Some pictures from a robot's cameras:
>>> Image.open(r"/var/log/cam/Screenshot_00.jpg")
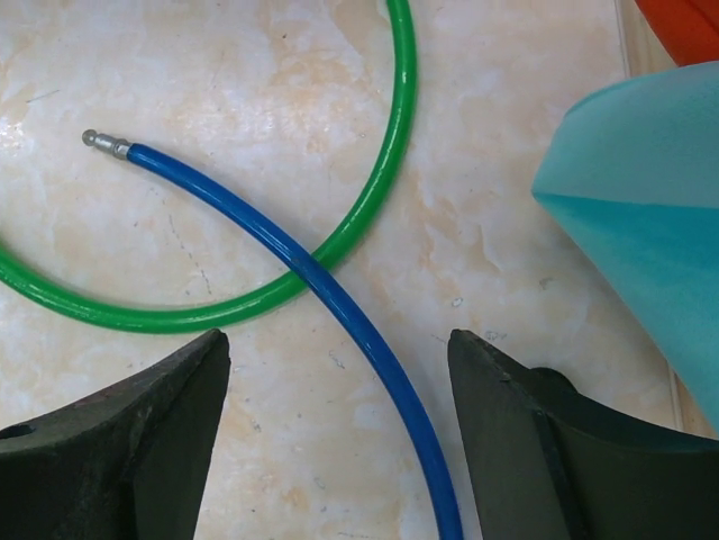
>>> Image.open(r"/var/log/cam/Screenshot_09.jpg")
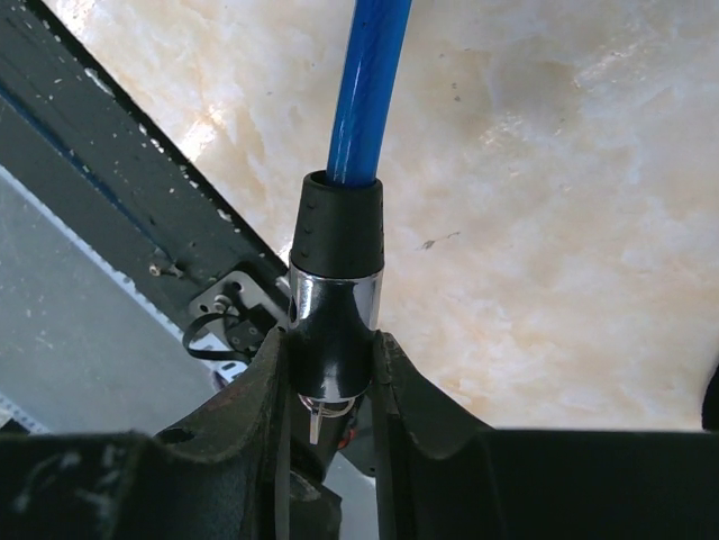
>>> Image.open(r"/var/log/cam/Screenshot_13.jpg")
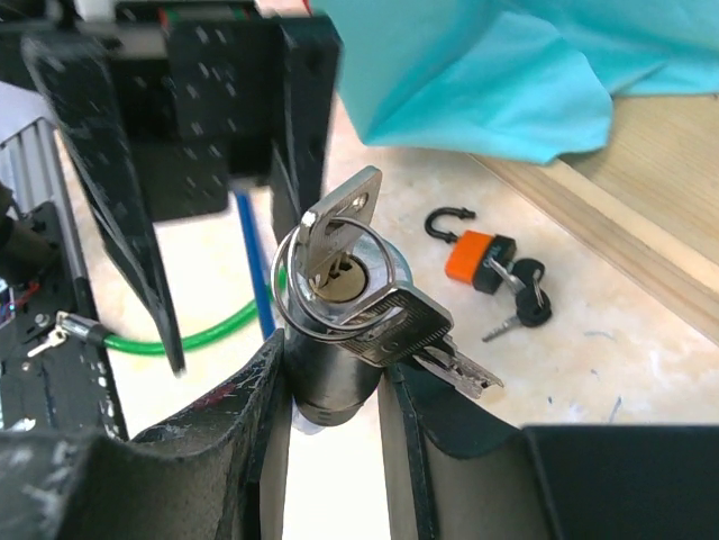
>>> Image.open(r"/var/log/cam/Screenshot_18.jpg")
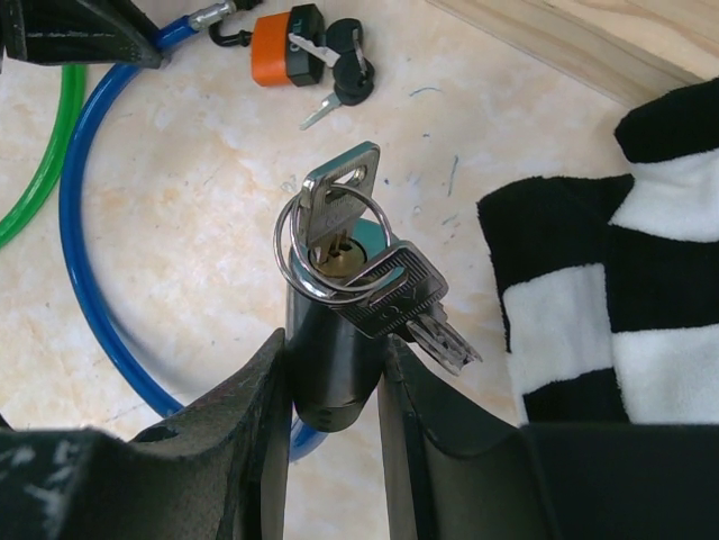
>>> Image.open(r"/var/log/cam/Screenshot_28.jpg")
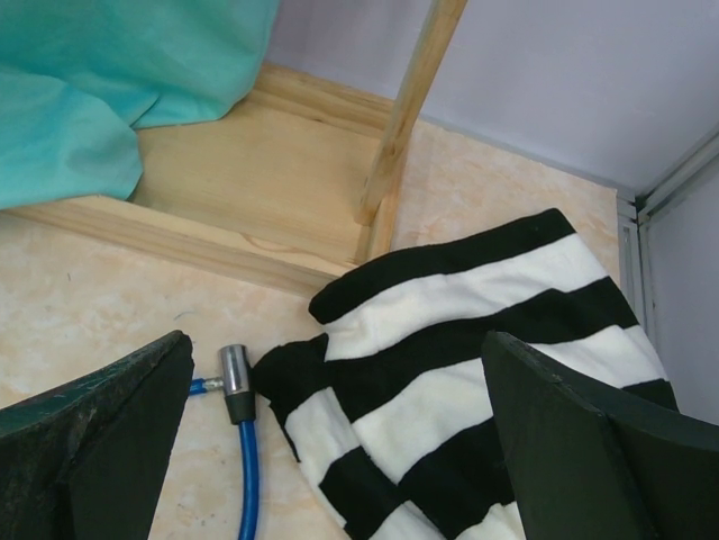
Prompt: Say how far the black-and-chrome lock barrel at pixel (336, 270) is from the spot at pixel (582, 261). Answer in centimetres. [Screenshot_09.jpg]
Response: roughly 15.8 centimetres

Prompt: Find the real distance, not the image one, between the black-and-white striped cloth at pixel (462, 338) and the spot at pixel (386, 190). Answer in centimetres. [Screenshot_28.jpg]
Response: About 15.2 centimetres apart.

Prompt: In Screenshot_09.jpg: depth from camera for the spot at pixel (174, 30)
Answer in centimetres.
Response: Looks like 22.7 centimetres.

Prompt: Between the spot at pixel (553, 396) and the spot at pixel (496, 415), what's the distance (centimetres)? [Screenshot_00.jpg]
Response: My estimate is 1.4 centimetres.

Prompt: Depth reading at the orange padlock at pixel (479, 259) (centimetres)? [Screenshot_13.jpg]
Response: Looks like 37.5 centimetres.

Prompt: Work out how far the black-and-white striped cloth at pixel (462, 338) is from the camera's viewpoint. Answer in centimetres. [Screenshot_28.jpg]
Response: Roughly 42.1 centimetres.

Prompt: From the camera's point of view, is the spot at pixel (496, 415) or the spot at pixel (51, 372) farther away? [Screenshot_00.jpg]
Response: It's the spot at pixel (51, 372).

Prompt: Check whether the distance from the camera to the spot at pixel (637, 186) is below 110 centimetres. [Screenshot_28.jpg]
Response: yes

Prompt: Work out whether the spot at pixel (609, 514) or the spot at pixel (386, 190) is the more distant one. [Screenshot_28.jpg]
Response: It's the spot at pixel (386, 190).

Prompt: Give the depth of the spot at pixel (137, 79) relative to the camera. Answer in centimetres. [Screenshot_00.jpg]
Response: Depth: 27.4 centimetres.

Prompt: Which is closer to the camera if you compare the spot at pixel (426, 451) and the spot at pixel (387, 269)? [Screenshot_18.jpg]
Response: Pretty sure it's the spot at pixel (426, 451).

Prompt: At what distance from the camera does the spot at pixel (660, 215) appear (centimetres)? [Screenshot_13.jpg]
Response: 36.4 centimetres or so.

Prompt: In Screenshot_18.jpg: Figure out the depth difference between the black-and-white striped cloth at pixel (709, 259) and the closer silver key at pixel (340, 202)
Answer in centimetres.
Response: About 12.6 centimetres.

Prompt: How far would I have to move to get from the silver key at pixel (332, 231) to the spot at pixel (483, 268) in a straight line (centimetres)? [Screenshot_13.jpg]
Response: Roughly 28.6 centimetres in a straight line.

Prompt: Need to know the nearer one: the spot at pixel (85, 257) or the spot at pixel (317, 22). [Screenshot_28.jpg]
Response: The spot at pixel (85, 257) is closer.

